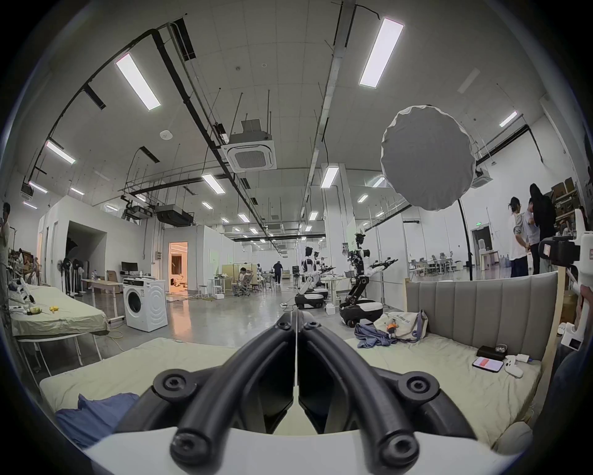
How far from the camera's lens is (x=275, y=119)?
447.8 cm

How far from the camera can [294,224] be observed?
8333 millimetres

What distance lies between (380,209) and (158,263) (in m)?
10.786

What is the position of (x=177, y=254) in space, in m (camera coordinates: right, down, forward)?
(-5.173, 0.690, 6.471)

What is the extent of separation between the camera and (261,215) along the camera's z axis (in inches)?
330.30

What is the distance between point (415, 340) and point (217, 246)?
307.59 inches

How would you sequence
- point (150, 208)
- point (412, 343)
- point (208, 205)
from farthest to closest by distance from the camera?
point (208, 205) → point (150, 208) → point (412, 343)

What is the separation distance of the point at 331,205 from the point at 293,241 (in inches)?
94.52

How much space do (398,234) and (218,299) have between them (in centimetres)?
589.3

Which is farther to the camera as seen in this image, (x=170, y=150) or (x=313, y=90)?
(x=170, y=150)

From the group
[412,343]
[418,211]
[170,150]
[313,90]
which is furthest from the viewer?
[418,211]

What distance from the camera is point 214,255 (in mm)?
7065

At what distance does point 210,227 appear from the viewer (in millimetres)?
7350

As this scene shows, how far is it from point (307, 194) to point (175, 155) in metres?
5.606

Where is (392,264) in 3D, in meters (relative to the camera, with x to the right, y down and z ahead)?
(1.841, 0.506, 3.021)

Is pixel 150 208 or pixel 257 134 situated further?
pixel 150 208

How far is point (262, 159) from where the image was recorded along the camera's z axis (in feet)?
11.242

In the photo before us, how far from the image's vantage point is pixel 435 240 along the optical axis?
7.652m

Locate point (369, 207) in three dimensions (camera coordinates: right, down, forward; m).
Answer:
(3.539, -1.486, 8.014)

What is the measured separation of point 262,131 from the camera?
306.9 centimetres

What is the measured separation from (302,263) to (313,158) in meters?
3.159

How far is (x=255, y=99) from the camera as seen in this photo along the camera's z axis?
3.650 m

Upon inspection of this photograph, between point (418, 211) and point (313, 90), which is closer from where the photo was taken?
point (313, 90)
